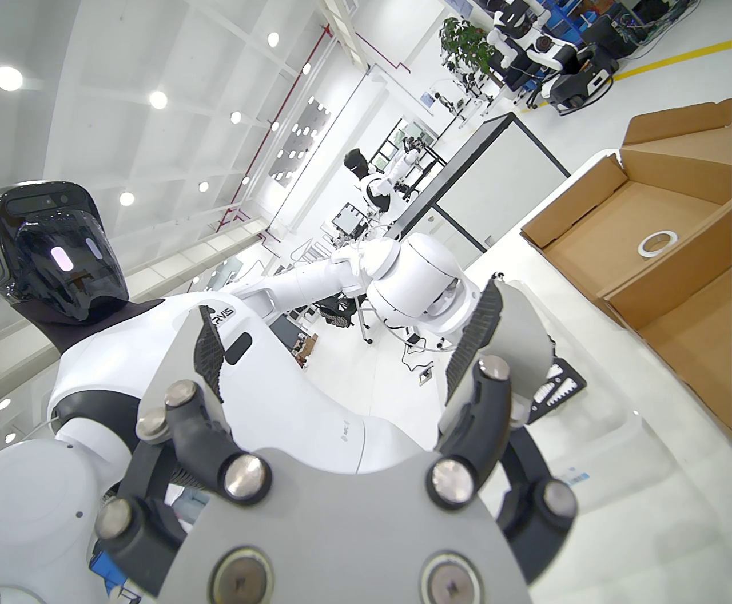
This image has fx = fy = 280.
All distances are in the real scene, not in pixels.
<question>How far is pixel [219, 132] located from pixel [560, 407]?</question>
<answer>~559.1 cm</answer>
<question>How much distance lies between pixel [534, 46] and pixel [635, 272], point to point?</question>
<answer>~271.9 cm</answer>
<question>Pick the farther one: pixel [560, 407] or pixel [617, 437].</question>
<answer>pixel [560, 407]</answer>
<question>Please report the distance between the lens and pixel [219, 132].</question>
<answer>~450.9 cm</answer>
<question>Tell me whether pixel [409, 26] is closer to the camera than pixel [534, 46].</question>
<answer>no</answer>
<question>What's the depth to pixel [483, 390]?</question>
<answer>~7.0 cm</answer>
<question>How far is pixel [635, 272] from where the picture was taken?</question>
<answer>~30.4 cm</answer>
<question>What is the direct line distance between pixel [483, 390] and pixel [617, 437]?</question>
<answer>~35.5 cm</answer>
